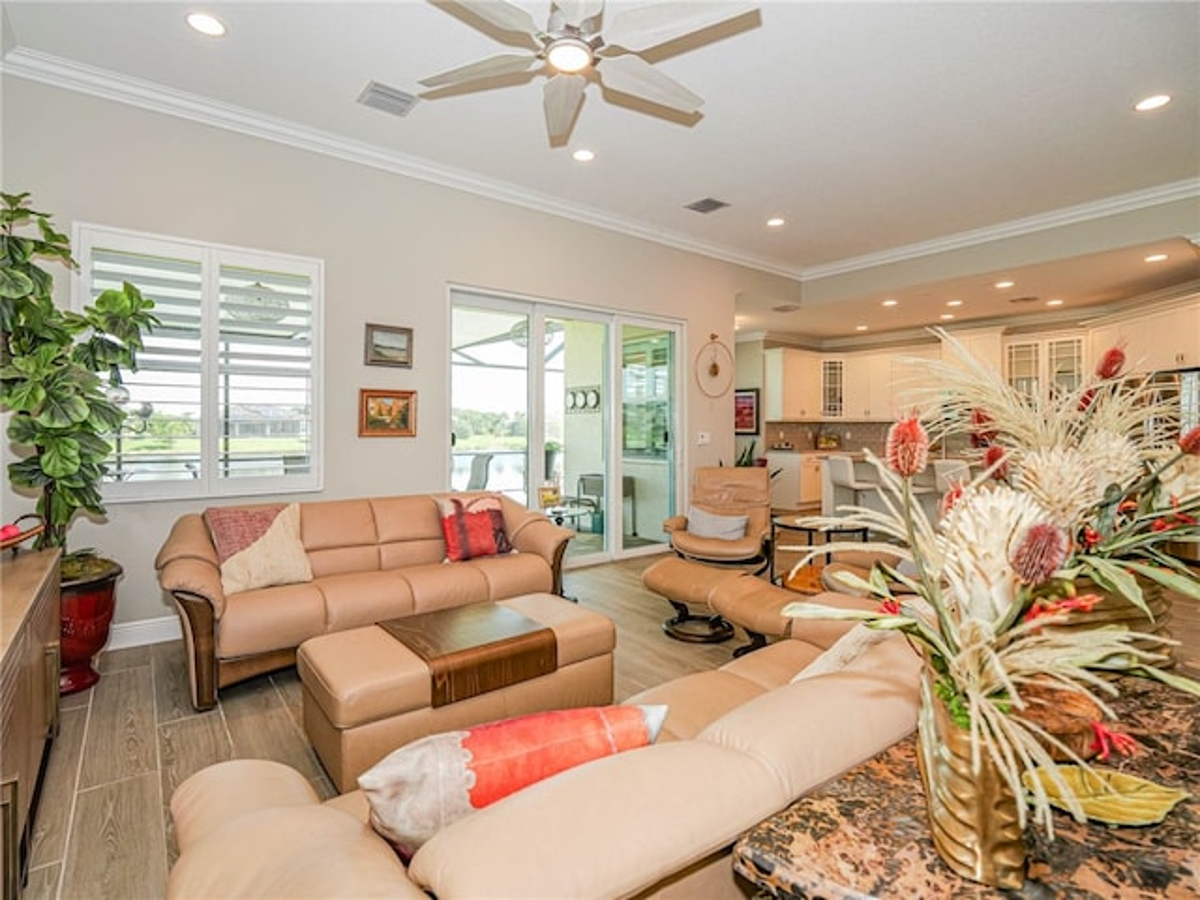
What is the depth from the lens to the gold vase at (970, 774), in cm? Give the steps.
Edge pixels: (930, 672), (985, 885)
Physical size parallel to the image plane ~ 24.7 cm
Size in pixels = sqrt((985 - 930)**2 + (885 - 672)**2) = 220 px
Focal length ~ 600 px
Depth = focal length * physical size / size in pixels = 600 * 24.7 / 220 = 67.4 cm
